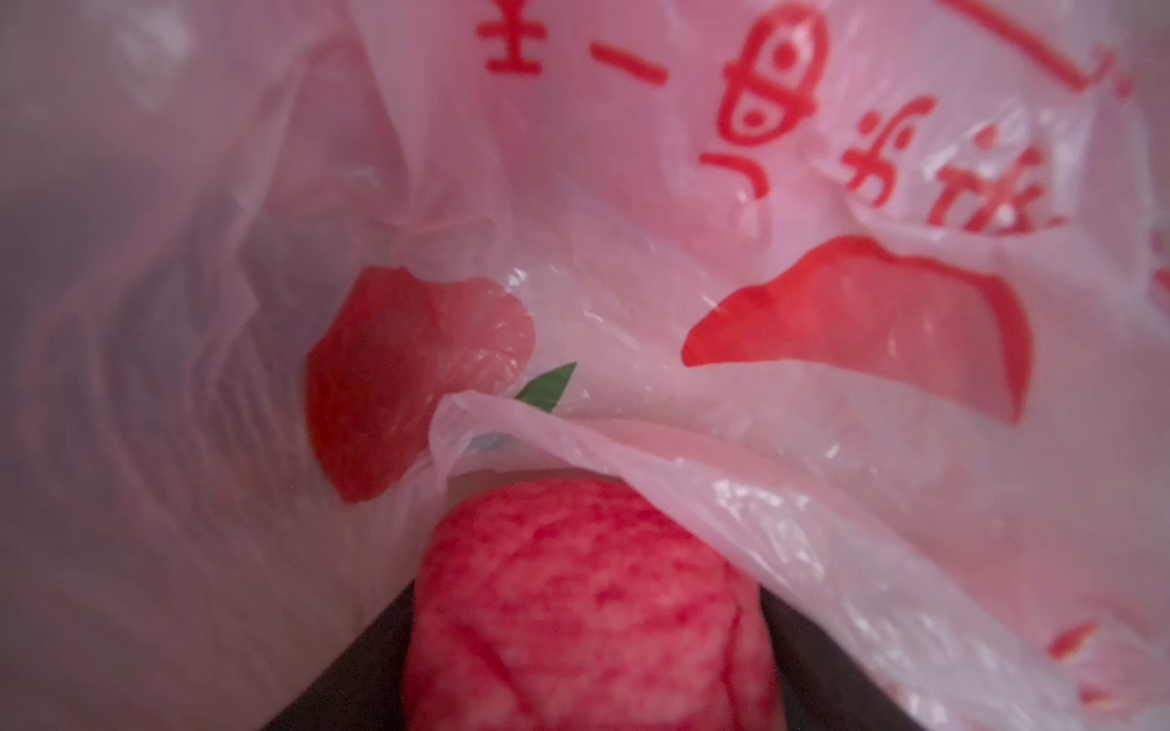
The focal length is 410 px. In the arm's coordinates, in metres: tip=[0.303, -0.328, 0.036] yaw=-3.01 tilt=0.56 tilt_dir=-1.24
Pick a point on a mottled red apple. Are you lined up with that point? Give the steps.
Mottled red apple: pixel (589, 607)
Going straight down, the gripper lands at: (587, 592)
Offset right in the picture ≈ 0.005 m
Offset up in the picture ≈ 0.012 m (as if seen from straight overhead; perspective puts the point's pixel below the landing spot)
Picture right, in the arm's axes = (cos(yaw), sin(yaw)) = (cos(-3.01), sin(-3.01)) = (-0.991, -0.131)
Picture up, in the arm's axes = (-sin(yaw), cos(yaw)) = (0.131, -0.991)
Move = offset right × picture right + offset up × picture up = 0.005 × (-0.991, -0.131) + 0.012 × (0.131, -0.991) = (-0.003, -0.013) m
Goal = tip + move = (0.303, -0.328) + (-0.003, -0.013) = (0.300, -0.341) m
Distance to move = √((-0.003)² + (-0.013)²) = 0.013 m
Lined up (within 0.02 m)? 0.013 < 0.02, so yes
